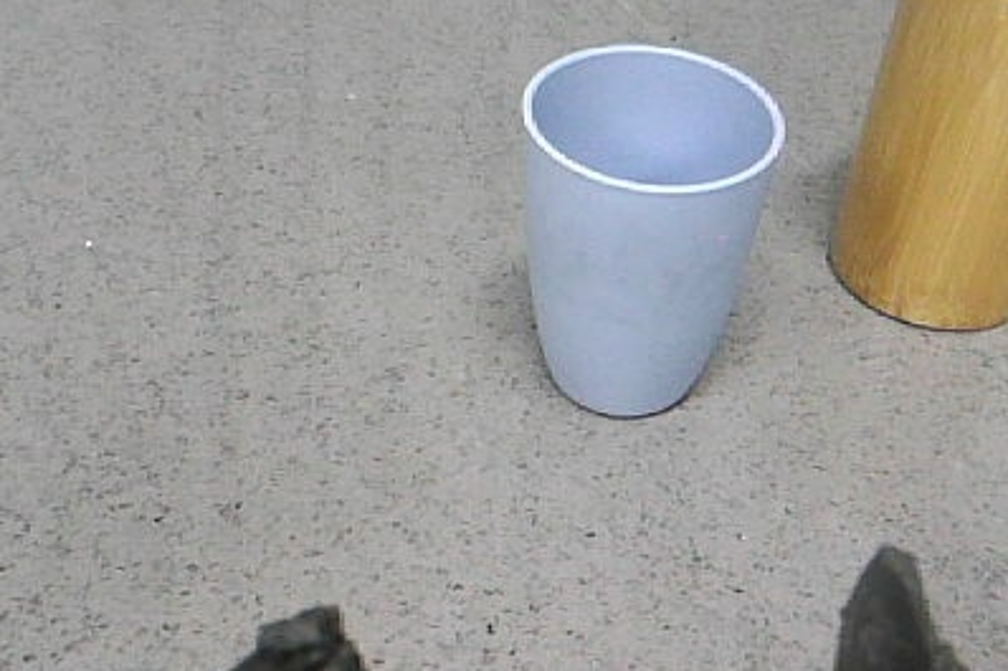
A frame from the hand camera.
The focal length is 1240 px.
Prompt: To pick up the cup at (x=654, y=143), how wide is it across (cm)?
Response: The cup at (x=654, y=143): about 7 centimeters.

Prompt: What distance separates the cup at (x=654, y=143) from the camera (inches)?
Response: Looks like 16 inches.

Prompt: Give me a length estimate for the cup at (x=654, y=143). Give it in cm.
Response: Roughly 12 centimeters.

